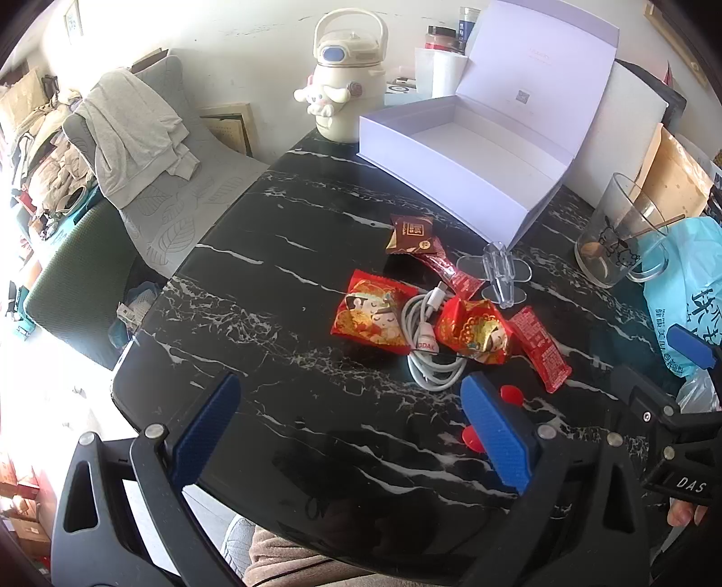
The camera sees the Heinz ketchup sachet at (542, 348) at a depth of 7.1 inches.
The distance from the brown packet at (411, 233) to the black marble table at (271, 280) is 5.0 inches.
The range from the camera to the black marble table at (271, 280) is 9.1 inches.
